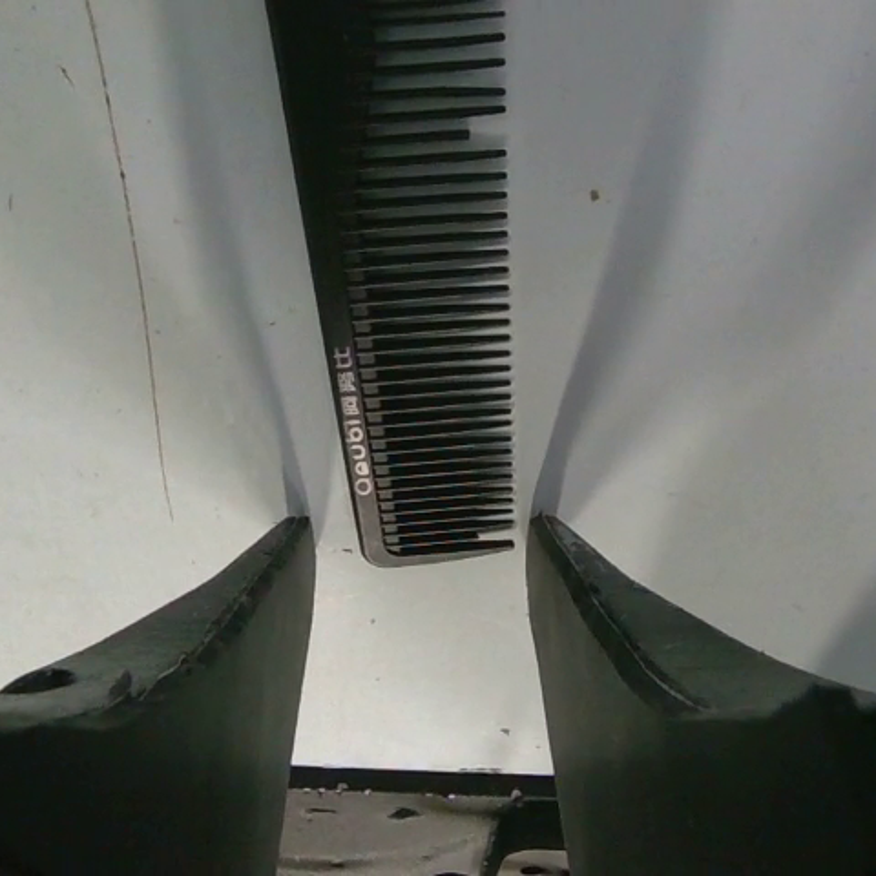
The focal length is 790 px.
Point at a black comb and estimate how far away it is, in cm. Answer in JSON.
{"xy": [385, 62], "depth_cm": 9.6}
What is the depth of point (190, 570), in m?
0.16
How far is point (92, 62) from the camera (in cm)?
9.7
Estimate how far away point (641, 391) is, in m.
0.13
